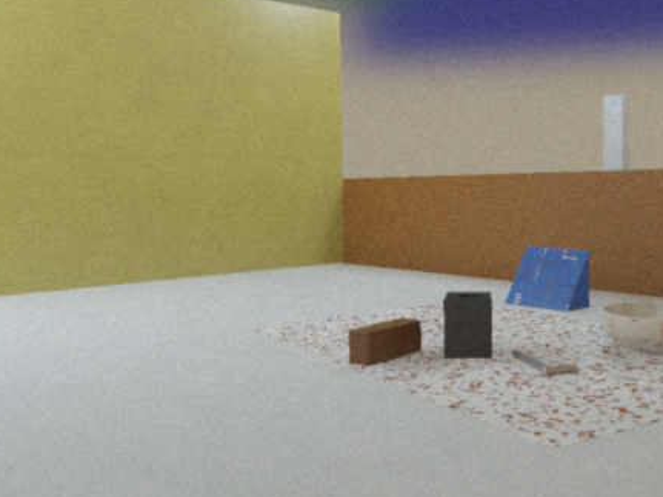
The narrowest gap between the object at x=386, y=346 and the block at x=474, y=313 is 0.027 meters.
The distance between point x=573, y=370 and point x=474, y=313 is 0.118 meters.
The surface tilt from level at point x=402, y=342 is 90°.
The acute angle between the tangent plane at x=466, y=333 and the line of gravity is 0°.
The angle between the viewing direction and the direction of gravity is 85°.
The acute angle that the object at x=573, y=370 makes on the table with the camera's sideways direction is 81°.
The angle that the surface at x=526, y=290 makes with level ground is 56°.
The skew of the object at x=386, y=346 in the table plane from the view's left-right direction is 46°.
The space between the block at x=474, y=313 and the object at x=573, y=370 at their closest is 0.020 meters.
